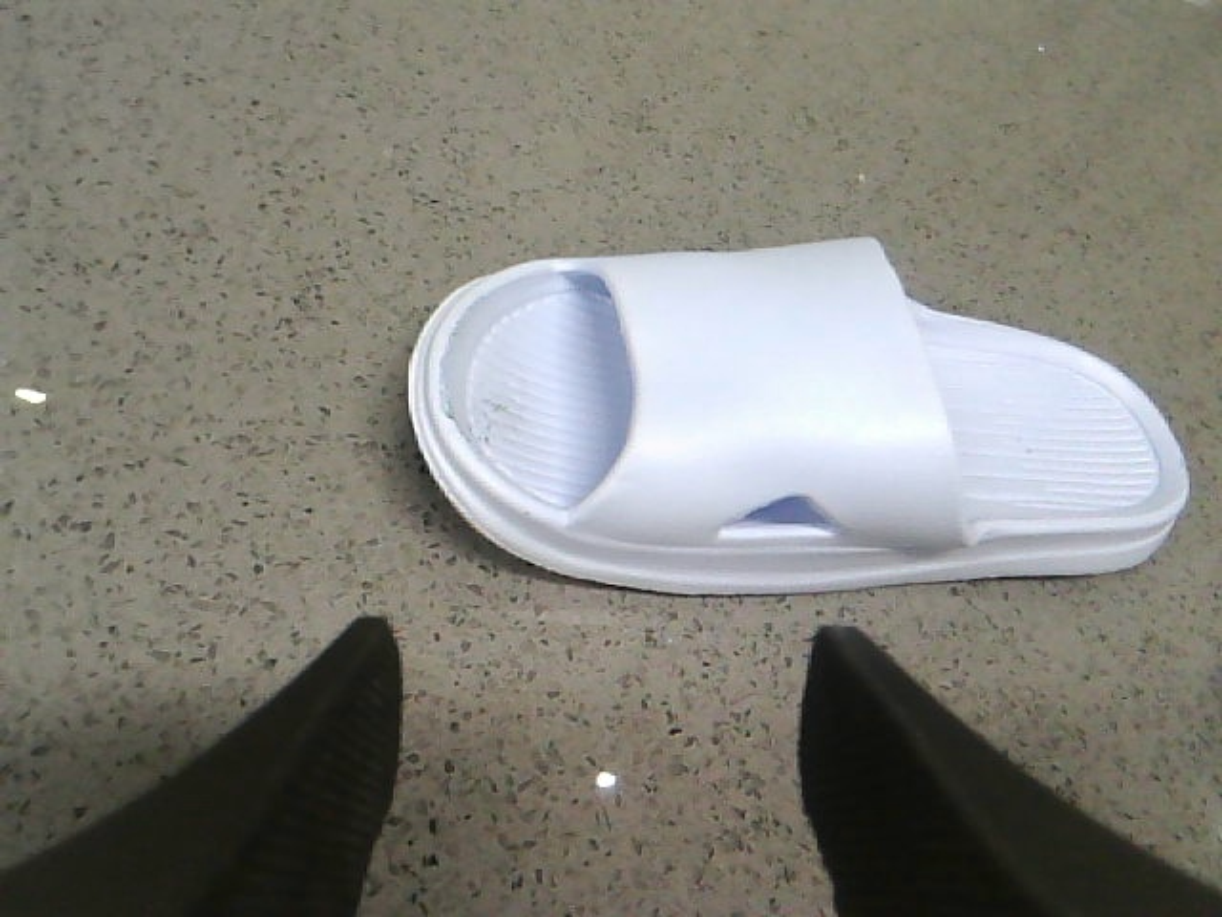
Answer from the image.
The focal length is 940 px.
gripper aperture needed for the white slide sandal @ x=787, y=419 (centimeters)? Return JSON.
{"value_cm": 9.1}
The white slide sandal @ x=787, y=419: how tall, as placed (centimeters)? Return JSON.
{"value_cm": 5.6}
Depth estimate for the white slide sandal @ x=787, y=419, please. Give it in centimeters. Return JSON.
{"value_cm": 22.0}
